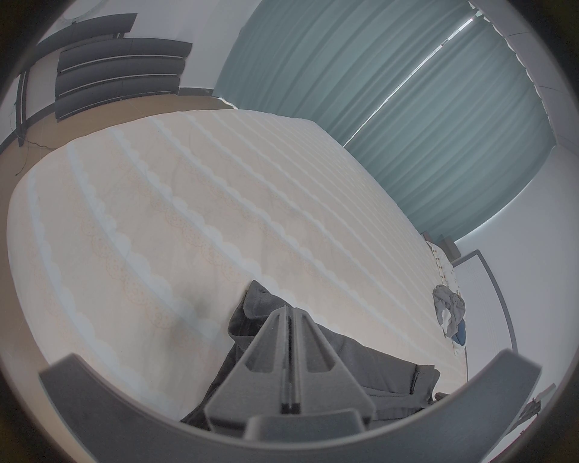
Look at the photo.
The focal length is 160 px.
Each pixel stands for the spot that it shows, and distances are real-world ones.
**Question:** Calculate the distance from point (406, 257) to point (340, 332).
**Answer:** 53.0 cm

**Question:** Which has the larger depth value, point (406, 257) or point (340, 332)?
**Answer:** Point (406, 257)

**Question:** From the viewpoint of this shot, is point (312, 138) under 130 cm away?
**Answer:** Yes

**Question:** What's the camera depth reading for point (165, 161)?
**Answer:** 17.9 cm

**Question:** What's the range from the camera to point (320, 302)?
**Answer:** 20.2 cm

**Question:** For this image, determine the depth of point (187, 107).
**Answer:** 119.6 cm

